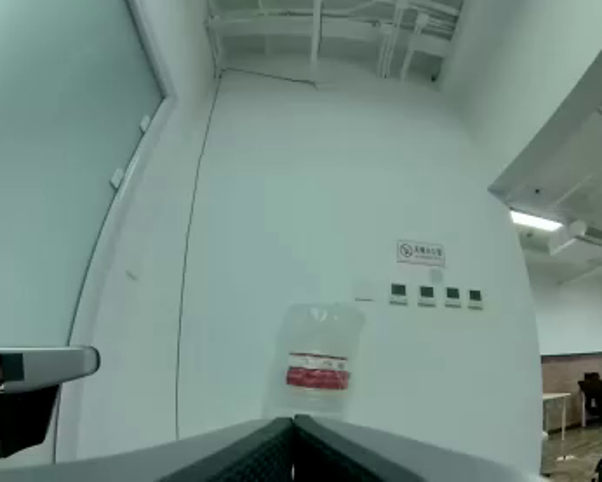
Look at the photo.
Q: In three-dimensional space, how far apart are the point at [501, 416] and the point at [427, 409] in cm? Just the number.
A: 41.3
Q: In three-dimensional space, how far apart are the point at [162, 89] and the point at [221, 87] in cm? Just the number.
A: 63.2
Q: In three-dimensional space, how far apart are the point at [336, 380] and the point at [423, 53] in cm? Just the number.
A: 251.0
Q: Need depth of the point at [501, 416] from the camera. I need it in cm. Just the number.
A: 86.4
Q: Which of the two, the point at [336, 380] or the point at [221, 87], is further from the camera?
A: point at [221, 87]
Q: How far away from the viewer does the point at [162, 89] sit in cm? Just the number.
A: 123.9
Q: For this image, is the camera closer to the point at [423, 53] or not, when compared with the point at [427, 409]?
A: no
